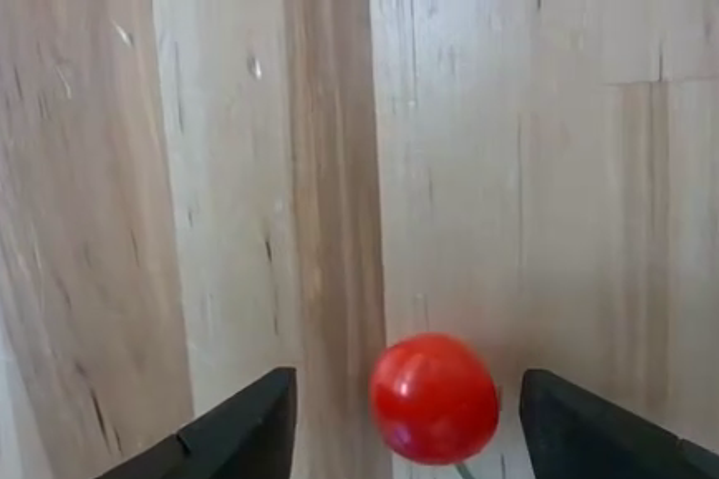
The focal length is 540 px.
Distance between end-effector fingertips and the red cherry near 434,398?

0.5 in

